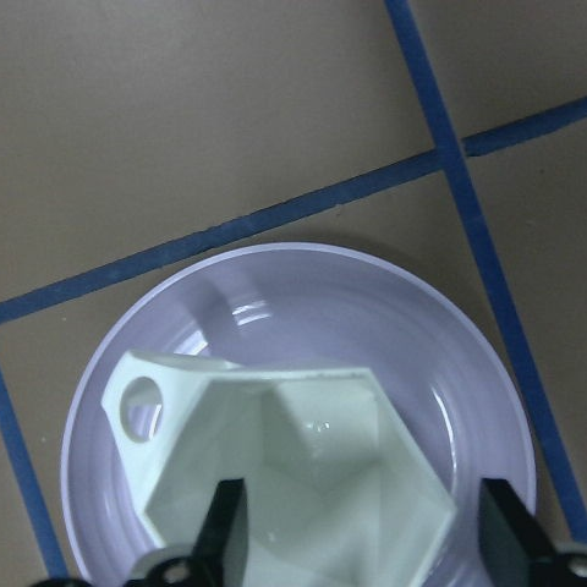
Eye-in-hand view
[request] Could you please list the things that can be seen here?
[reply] A white hexagonal container with a round hole in its corner, a round pale purple dish, a tiled surface and dark gripper fingers are in view.
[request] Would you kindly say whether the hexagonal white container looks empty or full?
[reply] It looks empty
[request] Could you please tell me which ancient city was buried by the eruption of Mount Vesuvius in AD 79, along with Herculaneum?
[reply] The Roman city of Pompeii was buried by that eruption.
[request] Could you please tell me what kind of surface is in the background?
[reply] Tan tiles with blue lines
[request] How far are the tips of the gripper jaws from the point at (x=295, y=478) (mm)? No need to be exact. Digits only.
[reply] 78
